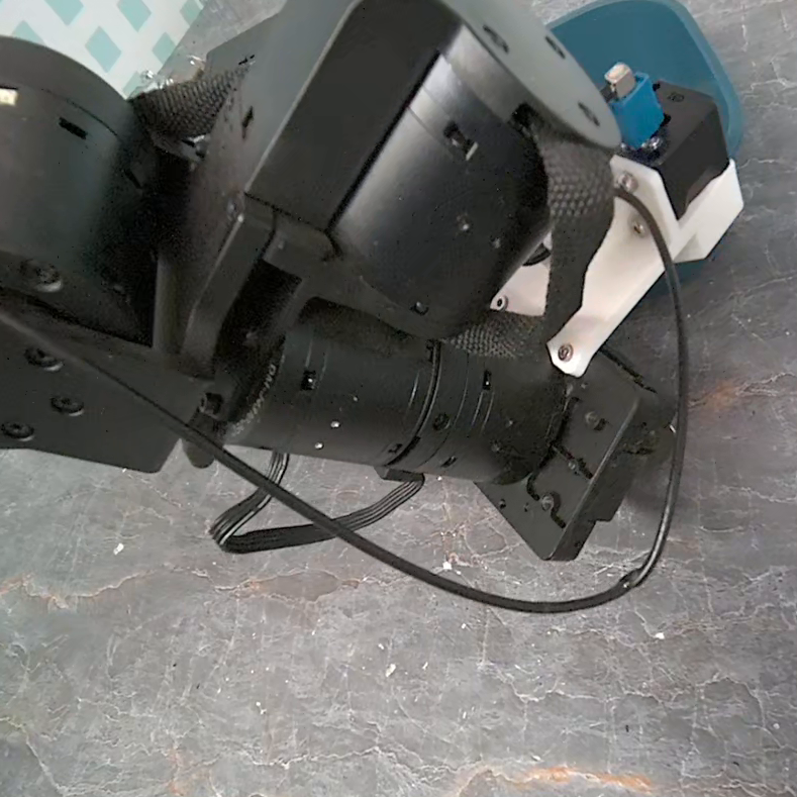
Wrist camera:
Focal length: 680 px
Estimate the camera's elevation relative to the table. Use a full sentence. The lens's height over the table is 29.4 centimetres.
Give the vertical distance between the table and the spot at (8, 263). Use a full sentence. The spot at (8, 263) is 23.7 centimetres above the table.
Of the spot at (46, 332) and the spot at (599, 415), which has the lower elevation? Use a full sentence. The one that's lower is the spot at (599, 415).
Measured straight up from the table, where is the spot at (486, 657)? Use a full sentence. Relative to the table, the height of the spot at (486, 657) is 0.0 centimetres.
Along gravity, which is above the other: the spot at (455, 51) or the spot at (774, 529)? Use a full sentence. Of the spot at (455, 51) and the spot at (774, 529), the spot at (455, 51) is higher.
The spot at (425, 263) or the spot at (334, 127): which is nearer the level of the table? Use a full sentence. Of the spot at (425, 263) and the spot at (334, 127), the spot at (425, 263) is lower.
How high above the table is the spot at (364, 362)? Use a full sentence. Relative to the table, the height of the spot at (364, 362) is 16.6 centimetres.
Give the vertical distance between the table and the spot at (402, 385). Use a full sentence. Relative to the table, the height of the spot at (402, 385) is 15.3 centimetres.
